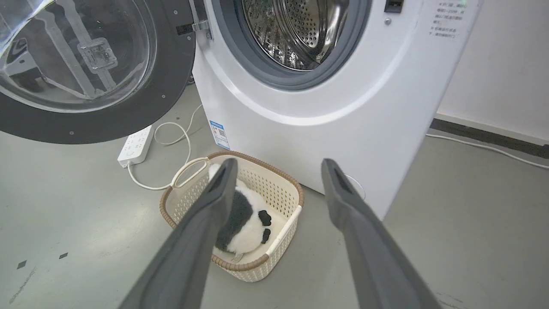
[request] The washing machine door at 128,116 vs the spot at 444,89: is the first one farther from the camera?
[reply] yes
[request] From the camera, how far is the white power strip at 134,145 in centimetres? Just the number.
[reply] 86.4
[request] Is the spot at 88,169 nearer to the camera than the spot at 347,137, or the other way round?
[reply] spot at 347,137
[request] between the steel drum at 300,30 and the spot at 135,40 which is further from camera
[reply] steel drum at 300,30
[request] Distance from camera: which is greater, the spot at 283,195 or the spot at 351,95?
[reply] spot at 283,195
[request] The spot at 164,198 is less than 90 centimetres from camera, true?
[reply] yes
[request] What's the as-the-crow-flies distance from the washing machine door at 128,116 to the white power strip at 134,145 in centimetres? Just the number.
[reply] 44.1
